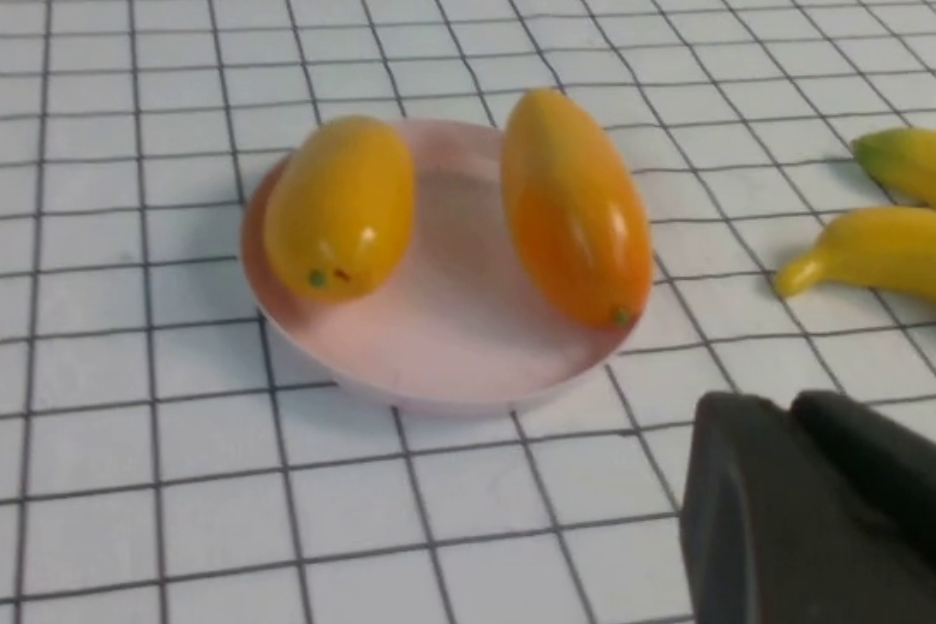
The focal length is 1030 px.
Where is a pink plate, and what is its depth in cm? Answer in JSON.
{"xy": [457, 337], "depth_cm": 44.8}
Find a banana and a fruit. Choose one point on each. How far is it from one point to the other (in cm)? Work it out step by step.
Banana: at (880, 248), depth ≈ 47.5 cm
Fruit: at (579, 226), depth ≈ 42.8 cm
Difference in the image plane ≈ 14.5 cm
Depth difference = 47.5 − 42.8 = 4.7 cm
Distance = √(difference in the image plane² + depth difference²) = √(14.5² + 4.7²) = 15.2 cm
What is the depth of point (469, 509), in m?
0.387
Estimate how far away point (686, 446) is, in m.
0.413
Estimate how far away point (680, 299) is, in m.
0.472
